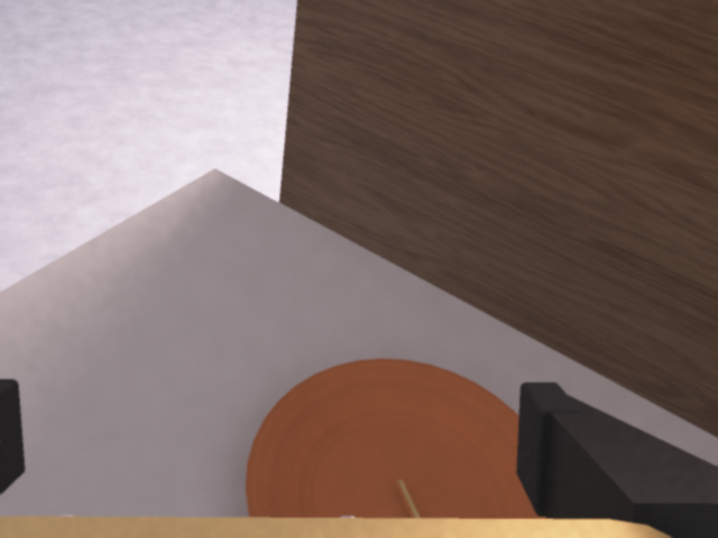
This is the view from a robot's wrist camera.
Point (99, 50) is at a depth of 90 inches.
The plate seen at (385, 442) is at a depth of 19 inches.
Point (261, 196) is at a depth of 26 inches.
Point (155, 159) is at a depth of 74 inches.
